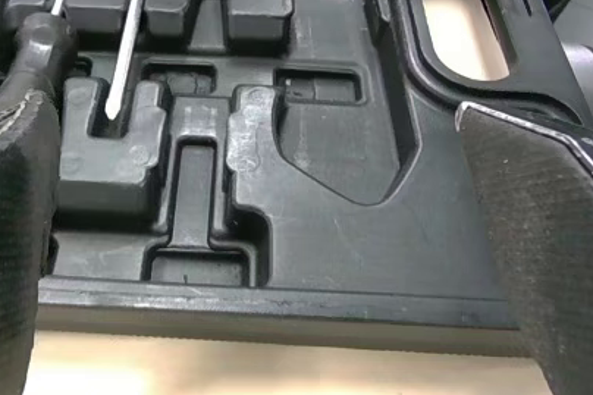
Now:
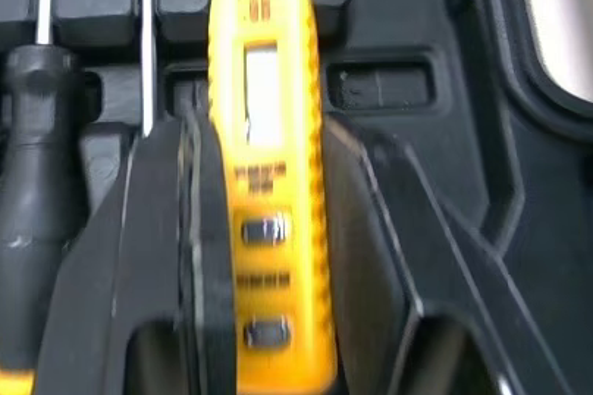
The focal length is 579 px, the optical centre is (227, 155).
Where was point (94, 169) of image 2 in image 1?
[73, 98]
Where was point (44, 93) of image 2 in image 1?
[45, 42]
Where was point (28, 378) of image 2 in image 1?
out of view
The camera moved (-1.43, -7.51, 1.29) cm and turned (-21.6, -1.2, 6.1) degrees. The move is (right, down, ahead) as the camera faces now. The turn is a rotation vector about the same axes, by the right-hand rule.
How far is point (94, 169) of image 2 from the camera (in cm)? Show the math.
In image 1: (73, 98)
Lens distortion: small
Without the rotation = (73, 98) rotated by (21.6, 1.2, -6.1) degrees = (51, -122)
Shift in y = -122 - 169 = -291 px
Pixels from centre = -122 - 155 = -277 px
Depth = (focal length · move down - pixels from centre · move ahead) / shift = (579 · (-7.51) - (-277) · 1.29) / (-291) = (-4348.29 - (-357.33)) / (-291) = -3990.96 / (-291) = 13.7 cm
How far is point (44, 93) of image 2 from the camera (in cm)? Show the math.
In image 1: (45, 42)
Lens distortion: small
Without the rotation = (45, 42) rotated by (21.6, 1.2, -6.1) degrees = (6, -189)
Shift in y = -189 - 93 = -282 px
Pixels from centre = -189 - 155 = -344 px
Depth = (focal length · move down - pixels from centre · move ahead) / shift = (579 · (-7.51) - (-344) · 1.29) / (-282) = (-4348.29 - (-443.76)) / (-282) = -3904.53 / (-282) = 13.8 cm
